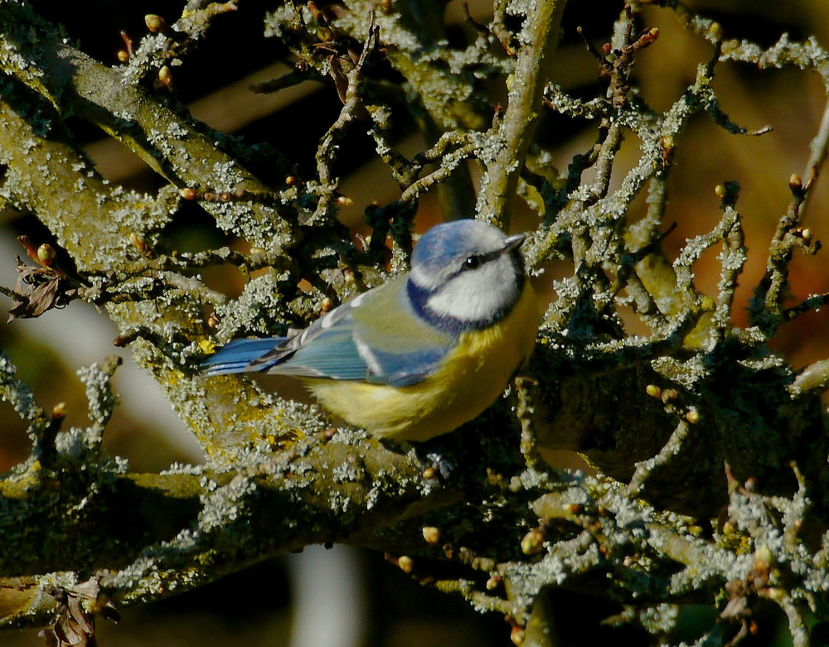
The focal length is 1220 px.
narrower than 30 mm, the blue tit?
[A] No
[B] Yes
A
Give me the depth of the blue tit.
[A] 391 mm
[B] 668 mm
A
